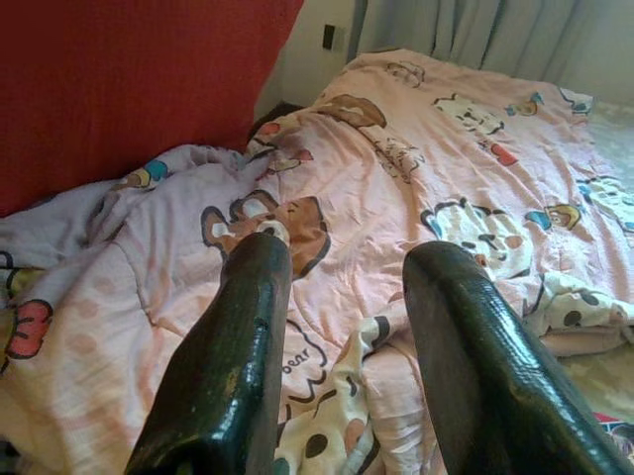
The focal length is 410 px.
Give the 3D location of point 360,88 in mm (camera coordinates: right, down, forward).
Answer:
(109, -399, 1060)

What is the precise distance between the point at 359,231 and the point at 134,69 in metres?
0.362

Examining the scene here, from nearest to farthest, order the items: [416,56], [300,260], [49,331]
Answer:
1. [49,331]
2. [300,260]
3. [416,56]

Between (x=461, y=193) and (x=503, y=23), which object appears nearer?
(x=461, y=193)

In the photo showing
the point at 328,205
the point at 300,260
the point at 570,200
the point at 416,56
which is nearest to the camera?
the point at 300,260

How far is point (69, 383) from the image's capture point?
1.075 feet

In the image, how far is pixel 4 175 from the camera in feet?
1.312

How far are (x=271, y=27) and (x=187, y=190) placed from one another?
29.8 cm

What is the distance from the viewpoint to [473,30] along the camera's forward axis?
1310 millimetres

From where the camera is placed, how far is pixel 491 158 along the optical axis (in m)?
0.849

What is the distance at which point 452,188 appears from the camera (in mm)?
741

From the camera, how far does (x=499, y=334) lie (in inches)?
2.44

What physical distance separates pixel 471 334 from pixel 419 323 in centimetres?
3.2

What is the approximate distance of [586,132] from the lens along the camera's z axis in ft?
3.428

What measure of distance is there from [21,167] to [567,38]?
4.890 feet

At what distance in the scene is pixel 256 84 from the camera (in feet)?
2.386

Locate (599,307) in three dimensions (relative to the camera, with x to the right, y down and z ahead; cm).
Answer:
(33.8, 8.3, 47.8)

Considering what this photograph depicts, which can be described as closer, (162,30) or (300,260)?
(162,30)

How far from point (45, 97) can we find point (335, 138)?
540 mm

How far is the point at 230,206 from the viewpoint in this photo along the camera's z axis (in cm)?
61.1

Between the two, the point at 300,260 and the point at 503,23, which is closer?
the point at 300,260

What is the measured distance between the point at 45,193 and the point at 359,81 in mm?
856

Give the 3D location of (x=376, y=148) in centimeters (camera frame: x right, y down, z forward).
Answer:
(11.7, -18.2, 81.0)
